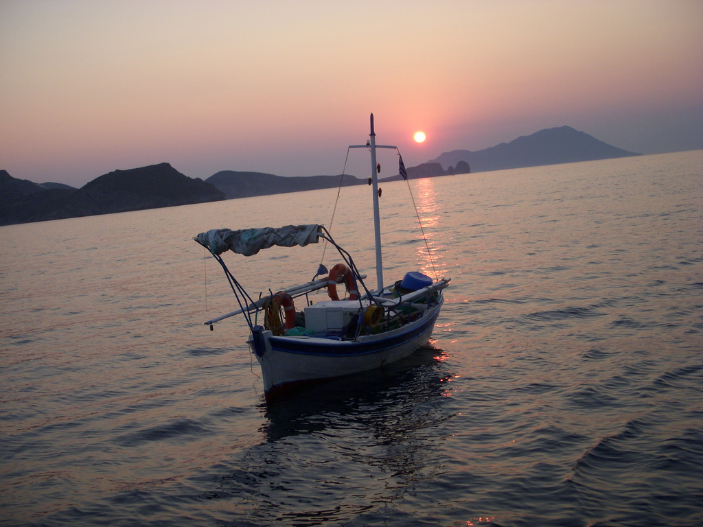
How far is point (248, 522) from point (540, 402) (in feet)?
23.1

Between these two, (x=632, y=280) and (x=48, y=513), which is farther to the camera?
(x=632, y=280)

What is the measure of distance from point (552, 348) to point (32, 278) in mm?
42056

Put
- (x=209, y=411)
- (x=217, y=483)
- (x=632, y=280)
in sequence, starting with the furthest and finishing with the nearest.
(x=632, y=280) > (x=209, y=411) > (x=217, y=483)

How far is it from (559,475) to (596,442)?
1530 millimetres

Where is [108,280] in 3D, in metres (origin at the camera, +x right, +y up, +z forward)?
(-17.30, -1.20, 38.91)

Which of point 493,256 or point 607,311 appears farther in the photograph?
point 493,256

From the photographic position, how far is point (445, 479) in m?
9.65

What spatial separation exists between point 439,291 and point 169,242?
185 feet

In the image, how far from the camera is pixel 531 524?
26.6 feet

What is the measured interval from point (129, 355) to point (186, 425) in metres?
7.60

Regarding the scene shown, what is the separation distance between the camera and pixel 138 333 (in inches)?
890

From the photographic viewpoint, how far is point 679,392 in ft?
40.2

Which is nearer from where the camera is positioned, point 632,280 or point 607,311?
point 607,311

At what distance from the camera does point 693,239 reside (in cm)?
3241

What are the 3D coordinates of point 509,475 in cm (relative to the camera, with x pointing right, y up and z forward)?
(273, -367, 943)

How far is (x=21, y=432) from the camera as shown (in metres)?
13.2

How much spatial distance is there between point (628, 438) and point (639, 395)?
2.32 meters

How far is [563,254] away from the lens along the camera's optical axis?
3297 cm

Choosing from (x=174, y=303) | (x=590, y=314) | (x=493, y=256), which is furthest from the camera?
(x=493, y=256)

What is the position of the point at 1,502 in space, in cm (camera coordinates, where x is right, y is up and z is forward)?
(-632, -432, 986)

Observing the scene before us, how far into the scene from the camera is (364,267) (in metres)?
33.9

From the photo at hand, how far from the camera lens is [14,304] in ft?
106
